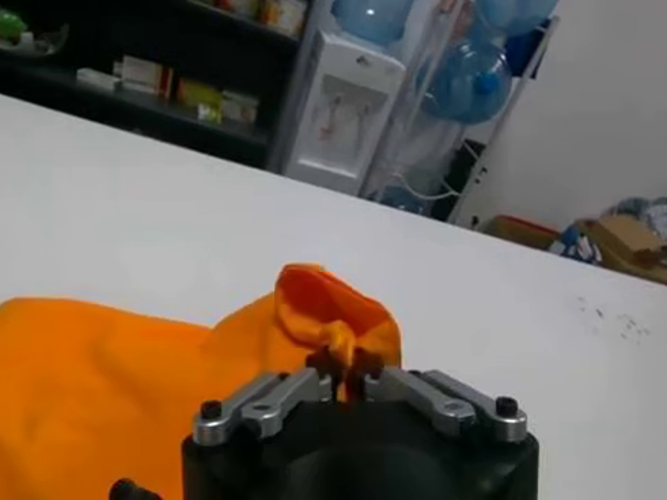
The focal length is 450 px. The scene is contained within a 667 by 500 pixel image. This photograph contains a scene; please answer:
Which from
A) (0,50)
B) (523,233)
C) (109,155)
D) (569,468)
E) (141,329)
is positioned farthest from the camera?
(523,233)

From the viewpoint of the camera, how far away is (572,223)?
7.667ft

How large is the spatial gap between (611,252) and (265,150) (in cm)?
163.8

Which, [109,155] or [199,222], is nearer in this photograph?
[199,222]

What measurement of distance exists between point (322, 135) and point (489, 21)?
2.153 feet

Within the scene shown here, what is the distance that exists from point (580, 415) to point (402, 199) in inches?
59.51

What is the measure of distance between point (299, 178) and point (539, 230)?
1.323m

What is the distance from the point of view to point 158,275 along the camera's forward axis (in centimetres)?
37.6

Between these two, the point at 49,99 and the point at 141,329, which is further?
the point at 49,99

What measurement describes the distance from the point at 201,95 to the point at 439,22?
0.926 metres

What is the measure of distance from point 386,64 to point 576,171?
1250 millimetres

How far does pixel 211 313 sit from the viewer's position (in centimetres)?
36.1

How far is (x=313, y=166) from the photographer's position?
1.652 meters

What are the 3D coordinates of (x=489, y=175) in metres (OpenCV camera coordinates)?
(0.746, -0.354, 2.152)

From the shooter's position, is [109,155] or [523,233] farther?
[523,233]

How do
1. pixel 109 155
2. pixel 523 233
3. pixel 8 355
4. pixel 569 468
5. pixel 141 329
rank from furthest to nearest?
pixel 523 233, pixel 109 155, pixel 569 468, pixel 141 329, pixel 8 355

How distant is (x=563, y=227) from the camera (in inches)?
92.52

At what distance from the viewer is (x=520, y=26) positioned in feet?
4.735

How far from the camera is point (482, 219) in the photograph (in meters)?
2.278

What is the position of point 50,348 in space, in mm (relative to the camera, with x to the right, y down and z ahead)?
(-169, 59, 259)

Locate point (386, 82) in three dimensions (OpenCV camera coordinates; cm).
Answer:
(17.7, -56.3, 150.7)

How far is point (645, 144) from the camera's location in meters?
2.139

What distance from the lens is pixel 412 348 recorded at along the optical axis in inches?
16.22
